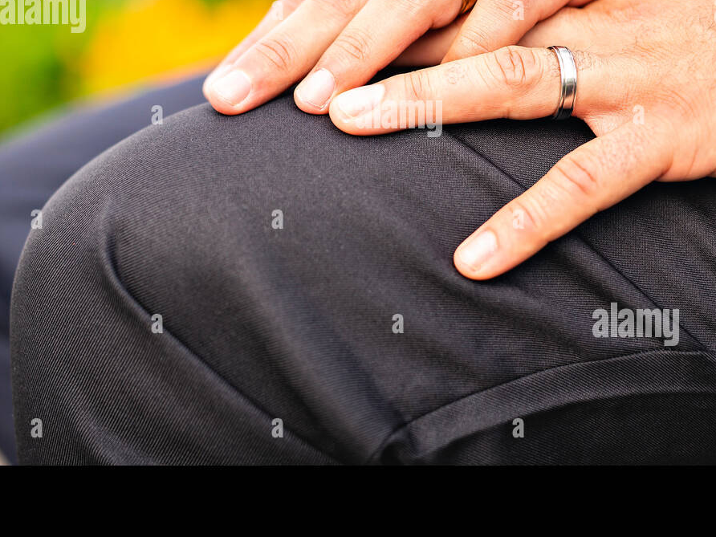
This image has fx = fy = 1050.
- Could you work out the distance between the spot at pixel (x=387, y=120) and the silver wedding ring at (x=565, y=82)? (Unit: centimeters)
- My estimate is 5.7 centimeters.
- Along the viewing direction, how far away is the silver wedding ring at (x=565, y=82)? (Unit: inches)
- Around 12.8 inches.
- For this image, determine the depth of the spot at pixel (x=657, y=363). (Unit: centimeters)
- Looks like 30.6 centimeters.
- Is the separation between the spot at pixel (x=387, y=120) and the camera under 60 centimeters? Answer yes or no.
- yes
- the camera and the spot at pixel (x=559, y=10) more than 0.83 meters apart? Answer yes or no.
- no
